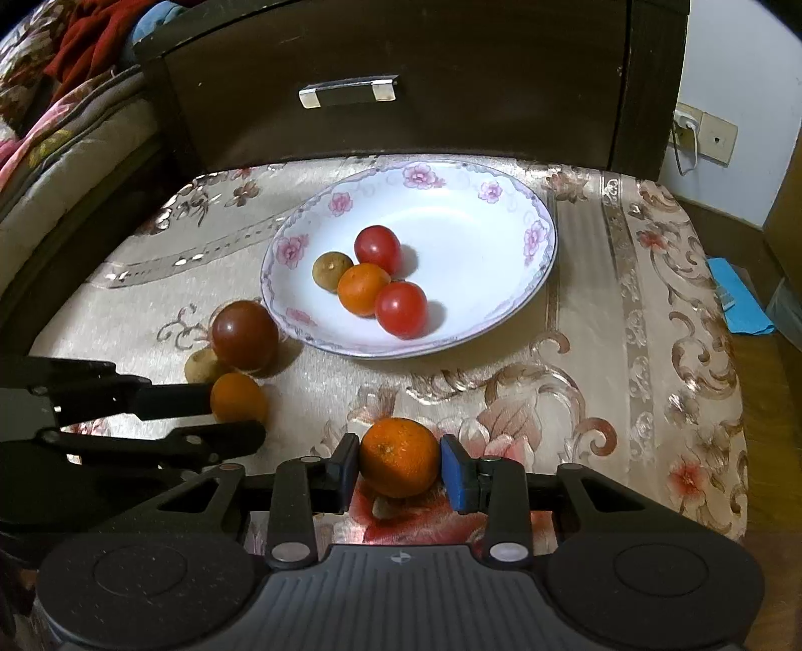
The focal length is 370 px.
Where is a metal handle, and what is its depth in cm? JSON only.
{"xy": [360, 89], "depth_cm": 24.6}
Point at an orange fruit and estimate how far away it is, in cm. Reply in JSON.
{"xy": [399, 453], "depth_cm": 12.7}
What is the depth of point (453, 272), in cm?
22.1
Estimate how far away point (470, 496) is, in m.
0.093
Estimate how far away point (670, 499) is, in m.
0.128
